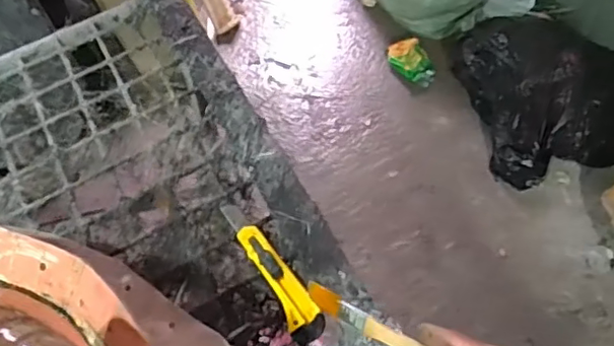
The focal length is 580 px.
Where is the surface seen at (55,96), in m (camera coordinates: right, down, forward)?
(-0.345, -0.105, 0.806)

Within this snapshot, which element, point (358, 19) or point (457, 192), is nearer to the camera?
point (457, 192)

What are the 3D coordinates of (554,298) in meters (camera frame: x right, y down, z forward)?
(0.646, 0.328, 1.494)

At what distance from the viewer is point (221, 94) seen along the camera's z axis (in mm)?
755

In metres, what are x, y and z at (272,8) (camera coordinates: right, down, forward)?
(-0.123, -0.589, 2.077)

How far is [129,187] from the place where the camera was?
723mm

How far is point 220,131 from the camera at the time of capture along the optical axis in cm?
73.6

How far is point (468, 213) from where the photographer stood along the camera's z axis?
1.566 metres

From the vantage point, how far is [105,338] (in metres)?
0.415

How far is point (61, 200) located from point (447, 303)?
1.001 metres

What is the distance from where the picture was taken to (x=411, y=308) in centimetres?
146.7

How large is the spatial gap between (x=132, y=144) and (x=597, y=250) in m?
1.280

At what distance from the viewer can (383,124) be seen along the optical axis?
5.860ft

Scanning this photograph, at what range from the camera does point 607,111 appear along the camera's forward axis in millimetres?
1619

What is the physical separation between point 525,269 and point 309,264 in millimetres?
1103

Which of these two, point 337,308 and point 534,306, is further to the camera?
point 534,306

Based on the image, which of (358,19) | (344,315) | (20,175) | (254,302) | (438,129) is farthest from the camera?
(358,19)

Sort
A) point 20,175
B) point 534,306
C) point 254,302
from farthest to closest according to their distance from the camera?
point 534,306 → point 20,175 → point 254,302

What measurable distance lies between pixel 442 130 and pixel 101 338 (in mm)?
1478

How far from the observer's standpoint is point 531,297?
1.518 m

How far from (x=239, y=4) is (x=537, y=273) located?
1.345 m

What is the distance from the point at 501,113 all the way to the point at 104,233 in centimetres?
134.9

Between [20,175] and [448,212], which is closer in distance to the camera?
[20,175]
